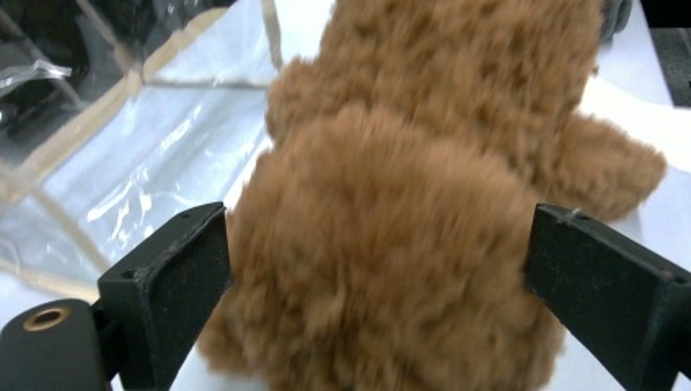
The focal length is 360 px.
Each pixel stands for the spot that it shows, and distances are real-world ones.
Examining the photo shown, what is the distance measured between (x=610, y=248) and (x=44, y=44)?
431 mm

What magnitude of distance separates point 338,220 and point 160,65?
0.41 metres

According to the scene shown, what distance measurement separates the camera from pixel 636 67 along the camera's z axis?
0.946ft

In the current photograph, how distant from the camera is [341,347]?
10.0 centimetres

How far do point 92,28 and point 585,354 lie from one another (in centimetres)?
46.5

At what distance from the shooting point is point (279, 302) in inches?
4.01

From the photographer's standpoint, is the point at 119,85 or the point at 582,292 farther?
the point at 119,85

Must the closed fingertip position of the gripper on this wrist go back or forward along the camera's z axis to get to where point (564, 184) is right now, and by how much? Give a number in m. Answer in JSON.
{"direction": "forward", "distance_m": 0.028}

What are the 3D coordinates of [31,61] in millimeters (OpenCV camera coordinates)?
(-279, -120, 313)

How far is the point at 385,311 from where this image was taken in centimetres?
9.6

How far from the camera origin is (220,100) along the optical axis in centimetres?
36.2

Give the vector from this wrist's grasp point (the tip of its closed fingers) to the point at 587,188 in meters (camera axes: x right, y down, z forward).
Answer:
(0.089, -0.011, 0.030)

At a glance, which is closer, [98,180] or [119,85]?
[98,180]

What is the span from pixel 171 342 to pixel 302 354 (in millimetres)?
46

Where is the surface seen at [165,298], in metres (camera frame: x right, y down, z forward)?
(-0.033, 0.019, 0.064)

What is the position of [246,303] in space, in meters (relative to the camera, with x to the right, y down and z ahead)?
(-0.029, 0.031, 0.103)

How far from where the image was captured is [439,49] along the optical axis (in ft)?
0.45

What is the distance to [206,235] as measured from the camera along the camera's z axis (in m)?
0.08

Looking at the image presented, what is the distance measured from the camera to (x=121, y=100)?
1.281ft

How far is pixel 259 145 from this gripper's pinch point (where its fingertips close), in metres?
0.22

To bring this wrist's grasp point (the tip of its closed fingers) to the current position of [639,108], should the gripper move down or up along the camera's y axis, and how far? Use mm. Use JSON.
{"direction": "up", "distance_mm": 72}

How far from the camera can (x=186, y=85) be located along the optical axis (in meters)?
0.39

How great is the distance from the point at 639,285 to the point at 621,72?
1.016 feet

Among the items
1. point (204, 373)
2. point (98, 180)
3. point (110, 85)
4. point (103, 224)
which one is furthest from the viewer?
point (110, 85)

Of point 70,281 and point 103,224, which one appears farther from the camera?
point 103,224

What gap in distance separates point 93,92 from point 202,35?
0.513ft

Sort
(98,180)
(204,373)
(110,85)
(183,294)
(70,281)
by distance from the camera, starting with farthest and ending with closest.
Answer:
(110,85)
(98,180)
(70,281)
(204,373)
(183,294)
